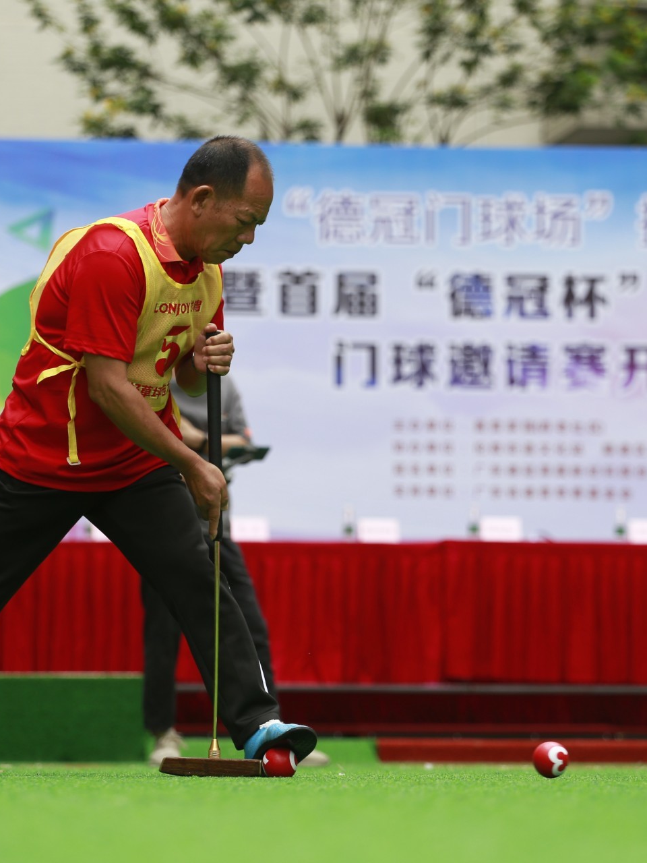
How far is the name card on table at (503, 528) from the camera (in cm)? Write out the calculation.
Edge pixels: (478, 527), (522, 527)
Actual size ≈ 24.4 cm
Apparent size = 522 - 478 = 44 px
Focal length ≈ 3150 px
Depth = focal length * actual size / apparent size = 3150 * 24.4 / 44 = 1746.8 cm
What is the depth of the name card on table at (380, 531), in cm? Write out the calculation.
Edge pixels: (356, 529), (400, 529)
Actual size ≈ 23.7 cm
Apparent size = 400 - 356 = 44 px
Depth = focal length * actual size / apparent size = 3150 * 23.7 / 44 = 1696.7 cm
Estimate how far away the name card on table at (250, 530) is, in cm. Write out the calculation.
Edge pixels: (230, 529), (270, 529)
Actual size ≈ 21.1 cm
Apparent size = 270 - 230 = 40 px
Depth = focal length * actual size / apparent size = 3150 * 21.1 / 40 = 1661.6 cm
